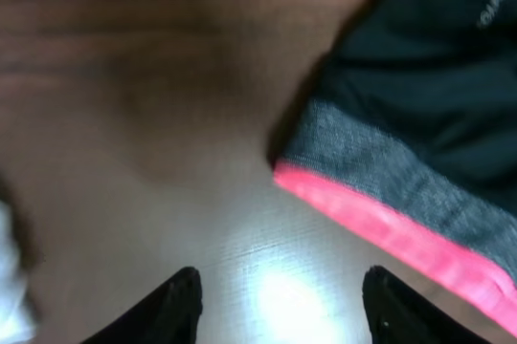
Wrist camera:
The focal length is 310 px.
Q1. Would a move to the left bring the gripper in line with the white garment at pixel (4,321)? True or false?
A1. true

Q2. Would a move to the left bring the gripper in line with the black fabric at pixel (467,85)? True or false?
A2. false

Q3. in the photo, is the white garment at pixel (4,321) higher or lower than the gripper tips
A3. lower

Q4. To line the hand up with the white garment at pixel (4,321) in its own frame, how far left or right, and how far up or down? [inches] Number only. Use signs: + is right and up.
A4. [-5.2, -2.3]

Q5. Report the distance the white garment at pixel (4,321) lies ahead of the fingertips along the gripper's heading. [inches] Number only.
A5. 1.2

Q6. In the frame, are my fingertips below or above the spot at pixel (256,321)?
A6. above

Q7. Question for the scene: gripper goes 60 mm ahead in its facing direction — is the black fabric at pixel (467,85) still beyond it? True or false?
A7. true

